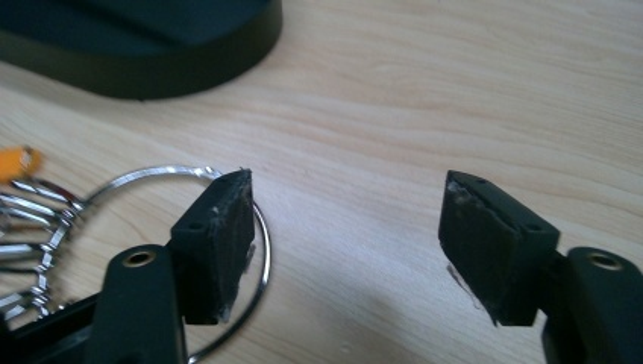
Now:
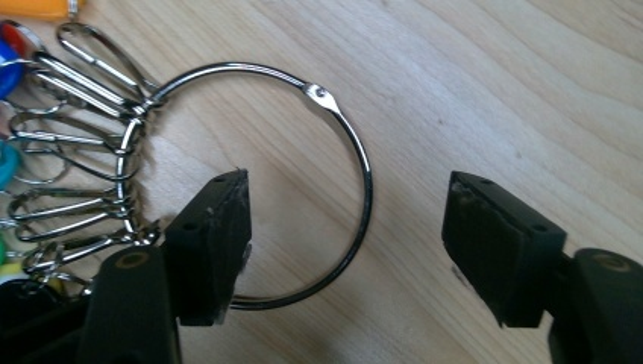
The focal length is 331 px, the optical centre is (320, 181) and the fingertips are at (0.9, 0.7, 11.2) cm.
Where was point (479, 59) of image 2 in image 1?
[346, 138]
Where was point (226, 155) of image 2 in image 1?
[143, 236]
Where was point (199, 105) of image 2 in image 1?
[120, 207]
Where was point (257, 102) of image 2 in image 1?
[168, 195]
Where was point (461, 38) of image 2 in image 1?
[315, 127]
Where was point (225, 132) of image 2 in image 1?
[141, 220]
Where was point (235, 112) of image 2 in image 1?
[150, 205]
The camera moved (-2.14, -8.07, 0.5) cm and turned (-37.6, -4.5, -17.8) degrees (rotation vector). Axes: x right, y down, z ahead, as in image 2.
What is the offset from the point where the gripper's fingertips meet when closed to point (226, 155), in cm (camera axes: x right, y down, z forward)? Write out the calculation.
In image 1: (143, 236)
Lens distortion: small
Without the rotation = (143, 236) rotated by (37.6, 4.5, 17.8) degrees = (176, -56)
Parallax in y = -56 - 155 = -211 px
Pixels from centre = -56 - 181 = -237 px
Depth = (focal length * move down - pixels from centre * move ahead) / parallax = (331 * (-8.07) - (-237) * 0.5) / (-211) = (-2671.17 - (-118.5)) / (-211) = -2552.67 / (-211) = 12.1 cm
Right of the camera = (x - centre x) * depth / focal length = (226 - 320) * 12.1 / 331 = -3.4 cm
Down from the camera = (y - centre y) * depth / focal length = (155 - 181) * 12.1 / 331 = -1.0 cm
From the fingertips = (right, down, depth) - fingertips = (-3.4, -1.0, 12.1) - (0.9, 0.7, 11.2) = (-4.3, -1.7, 0.9) cm
Between the fingers? maybe
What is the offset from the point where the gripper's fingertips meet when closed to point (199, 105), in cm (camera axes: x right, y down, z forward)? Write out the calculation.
In image 1: (120, 207)
Lens distortion: small
Without the rotation = (120, 207) rotated by (37.6, 4.5, 17.8) degrees = (149, -107)
Parallax in y = -107 - 105 = -212 px
Pixels from centre = -107 - 181 = -288 px
Depth = (focal length * move down - pixels from centre * move ahead) / parallax = (331 * (-8.07) - (-288) * 0.5) / (-212) = (-2671.17 - (-144)) / (-212) = -2527.17 / (-212) = 11.9 cm
Right of the camera = (x - centre x) * depth / focal length = (199 - 320) * 11.9 / 331 = -4.4 cm
Down from the camera = (y - centre y) * depth / focal length = (105 - 181) * 11.9 / 331 = -2.7 cm
From the fingertips = (right, down, depth) - fingertips = (-4.4, -2.7, 11.9) - (0.9, 0.7, 11.2) = (-5.3, -3.4, 0.7) cm
Between the fingers? no
